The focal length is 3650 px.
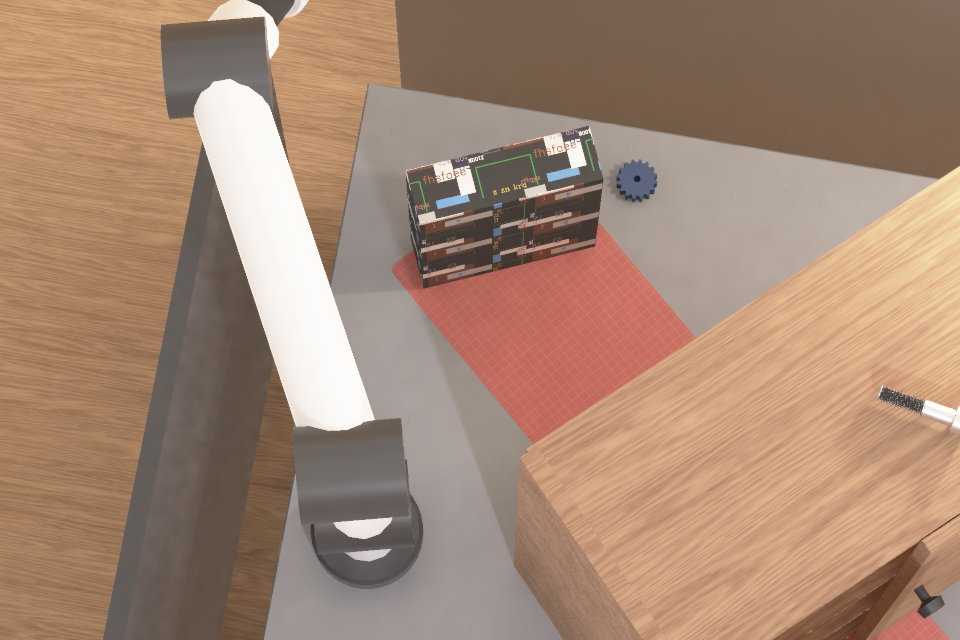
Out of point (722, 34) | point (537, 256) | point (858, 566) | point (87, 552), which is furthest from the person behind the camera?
point (87, 552)

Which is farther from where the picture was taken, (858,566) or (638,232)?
(638,232)

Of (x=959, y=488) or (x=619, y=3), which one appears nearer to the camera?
(x=959, y=488)

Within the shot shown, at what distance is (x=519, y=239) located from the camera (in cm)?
374.6

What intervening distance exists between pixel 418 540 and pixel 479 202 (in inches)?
15.29

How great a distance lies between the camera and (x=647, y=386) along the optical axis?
10.529 feet

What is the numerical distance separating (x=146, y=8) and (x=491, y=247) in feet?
3.481

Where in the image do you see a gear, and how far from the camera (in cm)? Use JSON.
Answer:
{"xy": [636, 174], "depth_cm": 386.2}

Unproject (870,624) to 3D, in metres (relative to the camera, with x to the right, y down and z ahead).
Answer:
(0.389, 0.304, 3.641)

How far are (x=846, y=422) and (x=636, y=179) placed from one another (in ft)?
2.406

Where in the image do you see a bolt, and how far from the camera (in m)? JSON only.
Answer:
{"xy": [923, 407], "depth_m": 3.185}

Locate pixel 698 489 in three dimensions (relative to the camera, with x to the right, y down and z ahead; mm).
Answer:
(191, 148, 3189)

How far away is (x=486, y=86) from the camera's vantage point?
448.6 centimetres

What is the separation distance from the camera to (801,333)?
3.220 meters

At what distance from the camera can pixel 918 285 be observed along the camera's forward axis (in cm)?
322.9

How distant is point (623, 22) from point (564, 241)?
0.429 meters

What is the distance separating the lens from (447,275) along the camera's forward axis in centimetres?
381.9

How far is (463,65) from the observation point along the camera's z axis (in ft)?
14.487

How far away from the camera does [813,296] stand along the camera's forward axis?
3.227 m
